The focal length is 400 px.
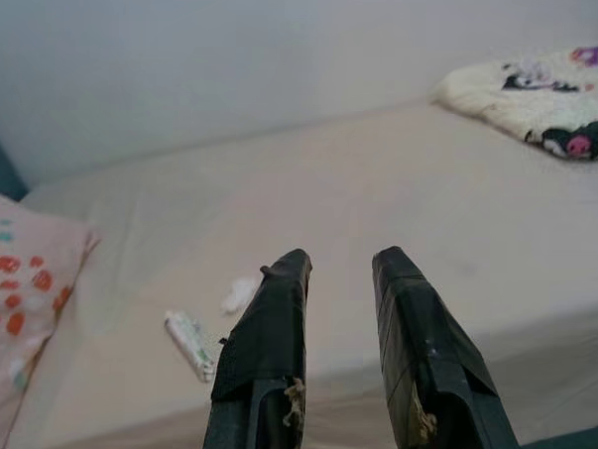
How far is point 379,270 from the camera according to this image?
9.5cm

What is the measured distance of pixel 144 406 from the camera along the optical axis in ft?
1.677

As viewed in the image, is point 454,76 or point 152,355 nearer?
point 152,355

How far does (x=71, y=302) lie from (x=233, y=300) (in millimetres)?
292

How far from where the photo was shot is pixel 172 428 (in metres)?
0.493

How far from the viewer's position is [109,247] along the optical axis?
814 millimetres

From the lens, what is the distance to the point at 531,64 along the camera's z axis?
3.704 ft

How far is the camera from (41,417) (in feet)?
1.712

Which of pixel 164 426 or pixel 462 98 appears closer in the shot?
pixel 164 426

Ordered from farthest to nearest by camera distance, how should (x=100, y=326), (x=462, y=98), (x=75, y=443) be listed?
(x=462, y=98) > (x=100, y=326) > (x=75, y=443)

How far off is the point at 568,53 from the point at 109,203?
1.327 m

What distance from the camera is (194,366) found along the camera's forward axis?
1.763ft

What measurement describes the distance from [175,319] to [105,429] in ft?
0.538

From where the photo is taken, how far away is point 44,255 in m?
0.689

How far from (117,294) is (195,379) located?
25.1 centimetres

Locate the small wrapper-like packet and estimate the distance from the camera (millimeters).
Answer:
(191, 345), 565 millimeters

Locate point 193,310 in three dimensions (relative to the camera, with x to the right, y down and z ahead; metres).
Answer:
(-0.164, 0.134, 0.629)

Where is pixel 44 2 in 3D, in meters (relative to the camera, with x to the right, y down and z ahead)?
(-0.586, -0.510, 0.914)
